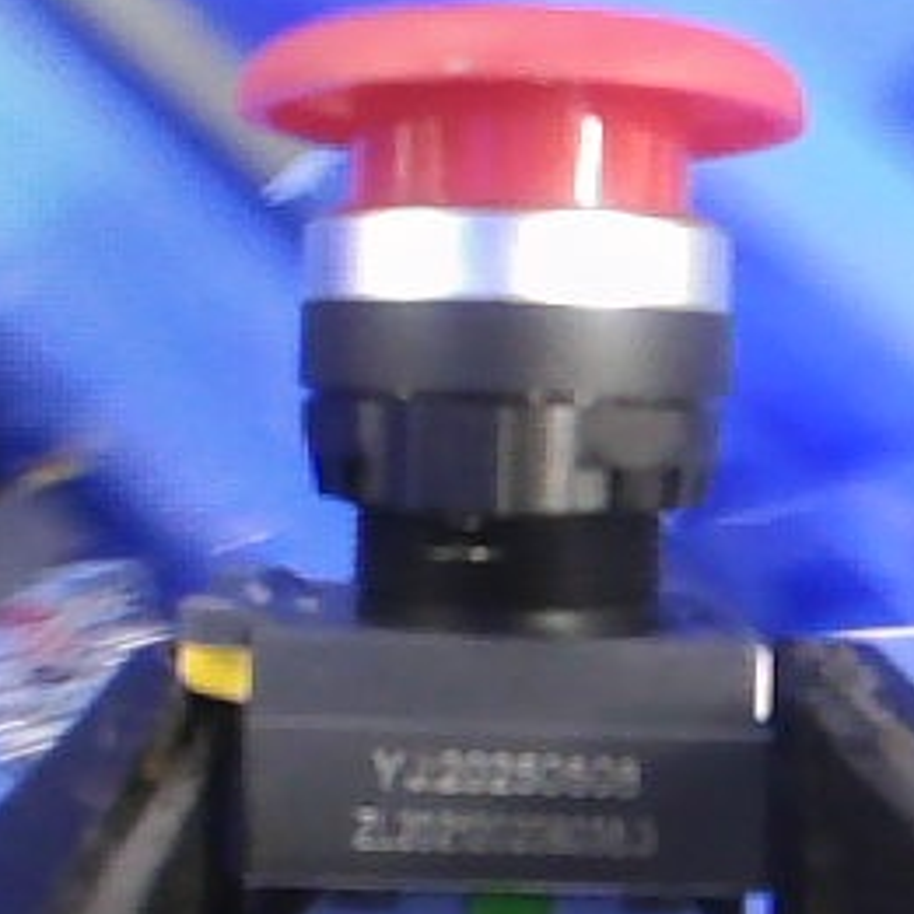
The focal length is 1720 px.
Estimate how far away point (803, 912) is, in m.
0.103
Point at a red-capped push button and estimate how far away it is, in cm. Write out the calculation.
Pixel: (464, 103)
Endpoints: (243, 102), (803, 114)
Apparent span = √((803 - 243)² + (114 - 102)²) = 560 px
Real span ≈ 3.4 cm
Distance = focal length · real span / apparent span = 1720 · 3.4 / 560 = 10.4 cm
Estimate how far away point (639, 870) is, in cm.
9.8
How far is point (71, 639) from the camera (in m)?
0.270
